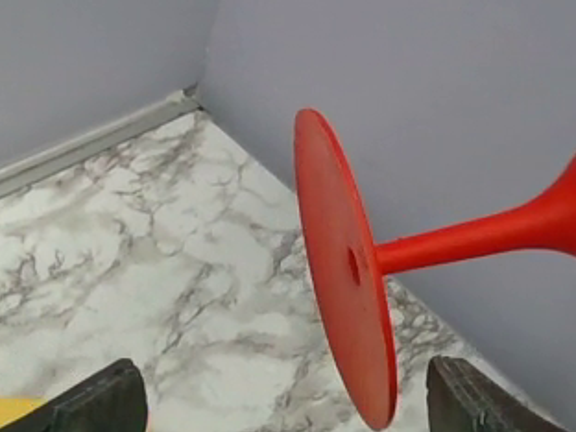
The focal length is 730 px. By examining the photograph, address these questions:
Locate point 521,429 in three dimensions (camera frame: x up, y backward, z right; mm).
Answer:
(-30, -98, 33)

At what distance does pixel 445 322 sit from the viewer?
0.852 meters

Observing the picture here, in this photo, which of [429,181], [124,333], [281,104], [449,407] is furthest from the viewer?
[281,104]

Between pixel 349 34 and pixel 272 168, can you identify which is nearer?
pixel 349 34

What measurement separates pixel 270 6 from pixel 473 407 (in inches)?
31.94

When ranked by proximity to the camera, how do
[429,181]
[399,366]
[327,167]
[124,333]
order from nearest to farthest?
[327,167], [124,333], [399,366], [429,181]

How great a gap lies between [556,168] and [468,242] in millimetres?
617

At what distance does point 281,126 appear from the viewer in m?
0.941

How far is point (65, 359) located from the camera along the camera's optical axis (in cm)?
65.2

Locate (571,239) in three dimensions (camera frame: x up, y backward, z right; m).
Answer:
(-0.006, -0.171, 0.068)

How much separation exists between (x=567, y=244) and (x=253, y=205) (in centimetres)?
70.1

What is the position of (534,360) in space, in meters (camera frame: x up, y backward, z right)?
(-0.173, -0.843, 0.295)

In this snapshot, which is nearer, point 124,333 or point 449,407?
point 449,407

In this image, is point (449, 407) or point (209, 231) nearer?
point (449, 407)

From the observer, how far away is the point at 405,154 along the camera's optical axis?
84.2 centimetres

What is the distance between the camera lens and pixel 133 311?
71.0 centimetres

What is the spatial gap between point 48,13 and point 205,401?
390mm

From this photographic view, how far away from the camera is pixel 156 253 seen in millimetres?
768

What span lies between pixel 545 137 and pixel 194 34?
0.440 meters

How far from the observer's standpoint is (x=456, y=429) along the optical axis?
119mm

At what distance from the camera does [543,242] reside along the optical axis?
0.567 feet

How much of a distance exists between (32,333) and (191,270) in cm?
17.7

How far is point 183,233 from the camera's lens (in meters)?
0.799
